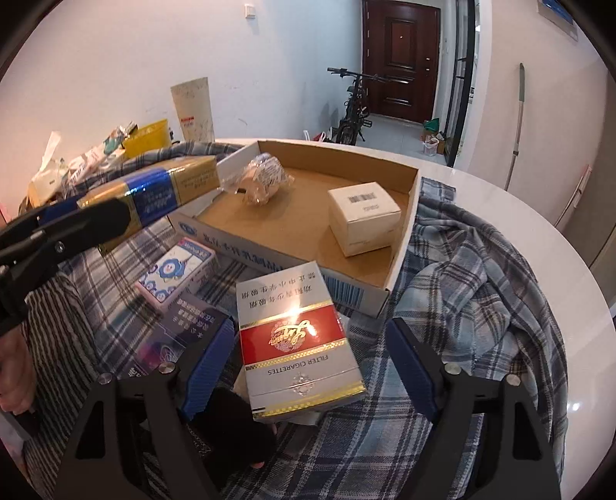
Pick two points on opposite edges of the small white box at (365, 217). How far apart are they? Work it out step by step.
Real span ~ 6.3 cm
Edges: (358, 184), (372, 250)
Apparent span = sqrt((372 - 358)**2 + (250 - 184)**2) = 67 px
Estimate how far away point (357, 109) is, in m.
1.97
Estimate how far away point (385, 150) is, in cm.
225.9
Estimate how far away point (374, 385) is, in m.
0.12
